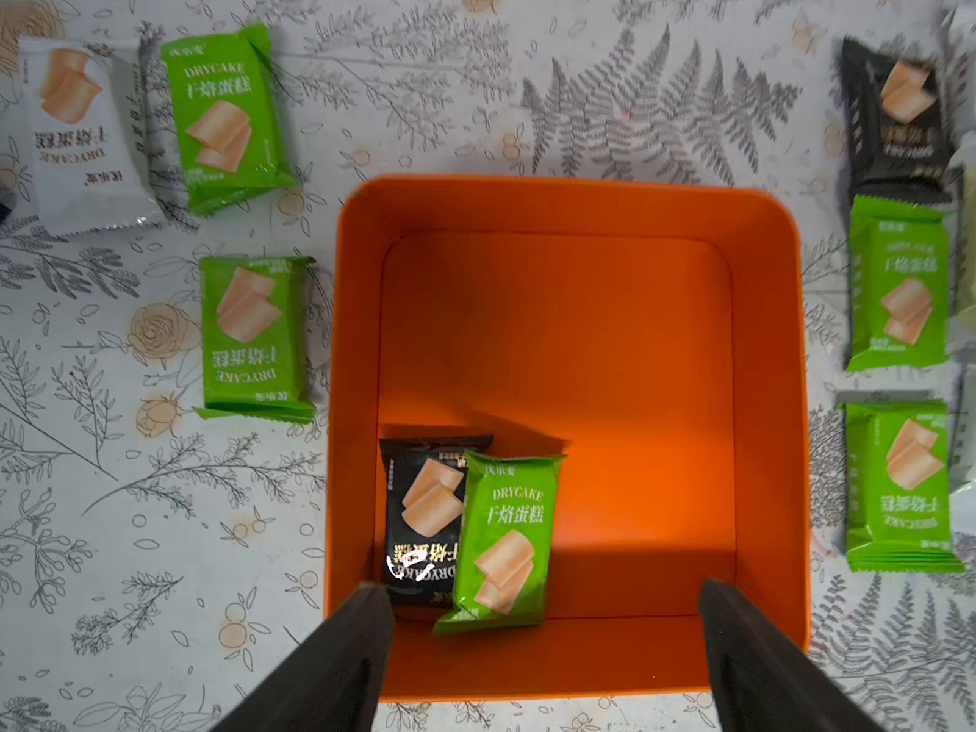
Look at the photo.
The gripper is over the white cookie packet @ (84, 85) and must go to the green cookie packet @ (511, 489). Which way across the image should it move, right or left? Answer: right
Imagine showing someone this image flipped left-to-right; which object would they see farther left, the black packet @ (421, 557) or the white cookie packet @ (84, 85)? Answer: the black packet
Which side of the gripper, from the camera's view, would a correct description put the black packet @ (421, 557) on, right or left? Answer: left
